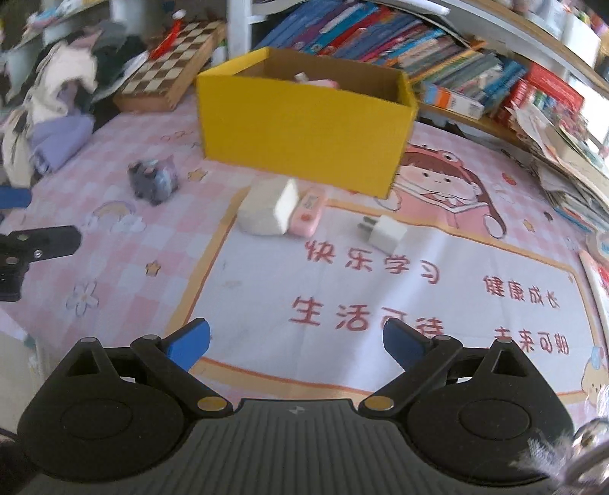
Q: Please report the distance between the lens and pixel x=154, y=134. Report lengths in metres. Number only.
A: 0.398
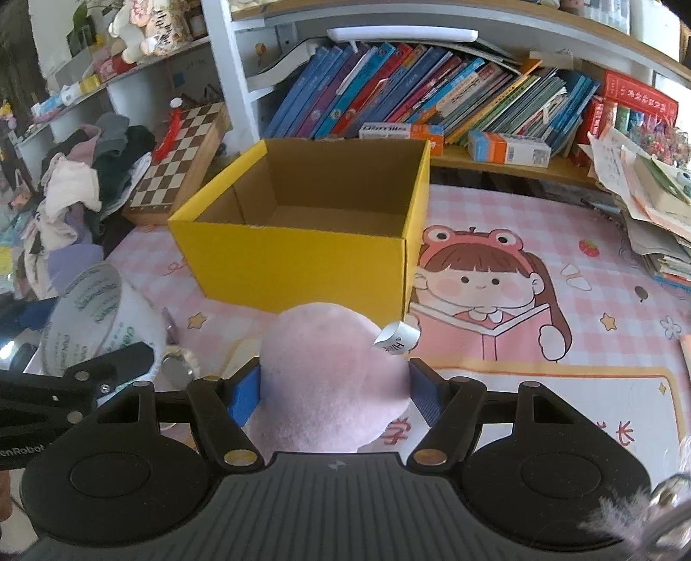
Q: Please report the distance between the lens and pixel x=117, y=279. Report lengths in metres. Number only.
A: 0.168
